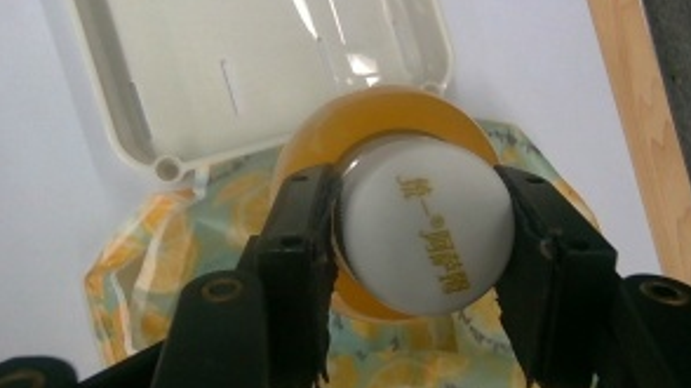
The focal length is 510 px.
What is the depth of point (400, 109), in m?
0.134
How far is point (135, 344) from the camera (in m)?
0.266
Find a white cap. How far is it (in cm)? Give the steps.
Pixel: (426, 215)
Edge pixels: (426, 137), (426, 313)
Apparent size = 313 − 137 = 176 px
Physical size ≈ 3.2 cm
Depth = focal length × physical size / apparent size = 510 × 3.2 / 176 = 9.3 cm
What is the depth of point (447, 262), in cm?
9.0
